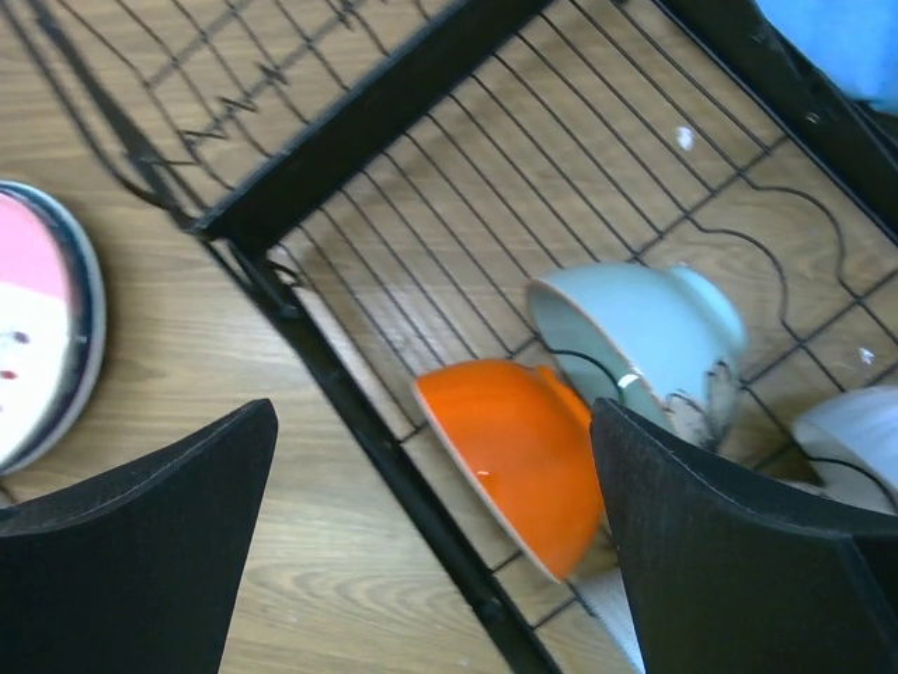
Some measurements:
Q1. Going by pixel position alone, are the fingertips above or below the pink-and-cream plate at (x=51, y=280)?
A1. below

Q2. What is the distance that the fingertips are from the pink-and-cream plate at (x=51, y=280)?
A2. 13.7 inches

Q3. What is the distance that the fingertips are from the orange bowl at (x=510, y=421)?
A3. 3.4 inches

